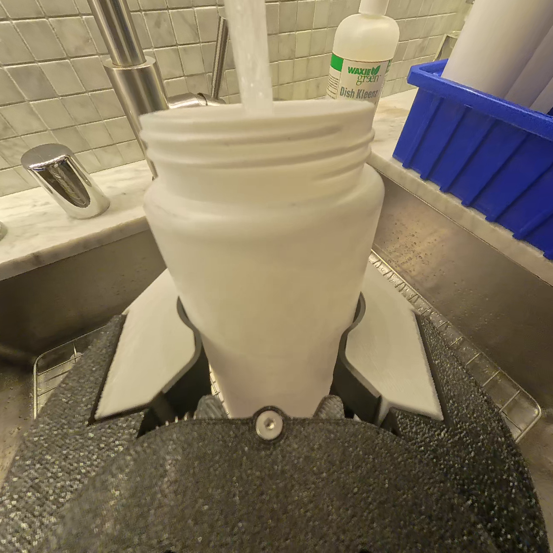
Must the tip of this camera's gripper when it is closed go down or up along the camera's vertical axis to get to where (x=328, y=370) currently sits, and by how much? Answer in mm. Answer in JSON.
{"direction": "down", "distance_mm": 53}

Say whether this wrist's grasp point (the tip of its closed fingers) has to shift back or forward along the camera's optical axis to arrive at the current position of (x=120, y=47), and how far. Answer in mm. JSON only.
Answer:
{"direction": "forward", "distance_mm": 42}

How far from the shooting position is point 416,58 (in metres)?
0.46

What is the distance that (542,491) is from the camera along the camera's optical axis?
263 mm

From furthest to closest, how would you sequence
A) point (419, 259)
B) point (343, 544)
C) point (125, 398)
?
point (419, 259) > point (125, 398) > point (343, 544)

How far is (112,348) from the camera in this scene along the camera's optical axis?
73 mm

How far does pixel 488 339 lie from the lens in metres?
0.33

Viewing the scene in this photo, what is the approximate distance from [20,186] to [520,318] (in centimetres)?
63.4

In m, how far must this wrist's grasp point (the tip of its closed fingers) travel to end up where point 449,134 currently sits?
0.28

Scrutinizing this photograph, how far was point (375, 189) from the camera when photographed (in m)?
0.06

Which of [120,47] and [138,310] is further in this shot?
[120,47]

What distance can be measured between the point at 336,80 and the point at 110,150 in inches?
12.41

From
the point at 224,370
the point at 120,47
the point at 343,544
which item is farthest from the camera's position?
the point at 120,47

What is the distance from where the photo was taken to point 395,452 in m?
0.05

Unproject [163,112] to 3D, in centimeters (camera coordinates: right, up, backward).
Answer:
(-2.6, 3.8, -5.4)

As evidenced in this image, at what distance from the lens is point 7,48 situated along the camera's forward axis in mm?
214

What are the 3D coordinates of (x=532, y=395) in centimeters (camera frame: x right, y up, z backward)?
(34.0, -15.9, -30.8)

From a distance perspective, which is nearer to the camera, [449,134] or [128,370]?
[128,370]

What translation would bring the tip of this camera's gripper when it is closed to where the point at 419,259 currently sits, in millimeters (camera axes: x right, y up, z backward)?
(230, 14, -220)

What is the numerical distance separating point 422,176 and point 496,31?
13.6cm

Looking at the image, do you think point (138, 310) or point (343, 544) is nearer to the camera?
point (343, 544)

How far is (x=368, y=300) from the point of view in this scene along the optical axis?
0.10m

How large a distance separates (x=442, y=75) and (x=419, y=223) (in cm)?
17.4

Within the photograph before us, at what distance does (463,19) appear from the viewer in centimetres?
44.2

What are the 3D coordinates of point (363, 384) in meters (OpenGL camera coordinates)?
(0.025, -0.031, -0.066)

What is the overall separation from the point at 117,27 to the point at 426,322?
30.1 cm

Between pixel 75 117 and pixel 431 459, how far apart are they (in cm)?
41.0
